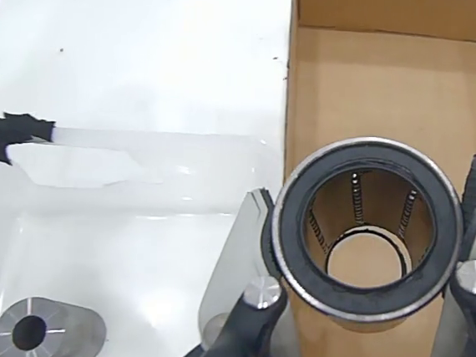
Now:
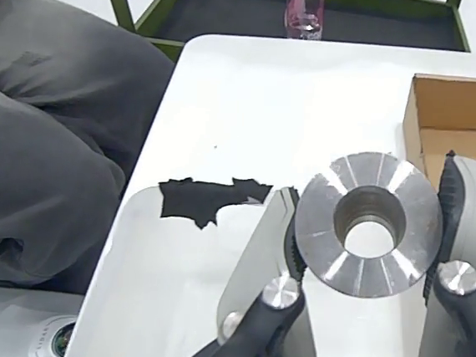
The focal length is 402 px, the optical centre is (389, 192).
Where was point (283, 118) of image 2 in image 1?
[148, 11]
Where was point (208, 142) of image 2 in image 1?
[53, 44]
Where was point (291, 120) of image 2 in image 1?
[157, 14]
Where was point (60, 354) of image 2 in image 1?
out of view
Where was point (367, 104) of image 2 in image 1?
out of view
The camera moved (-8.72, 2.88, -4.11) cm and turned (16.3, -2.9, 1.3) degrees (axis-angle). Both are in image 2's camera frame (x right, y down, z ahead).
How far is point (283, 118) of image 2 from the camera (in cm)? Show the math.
In image 1: (148, 11)
Lens distortion: too large to triangulate
Estimated depth: about 44.0 cm
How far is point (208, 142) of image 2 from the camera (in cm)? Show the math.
In image 1: (53, 44)
Lens distortion: too large to triangulate
Estimated depth: about 40.5 cm
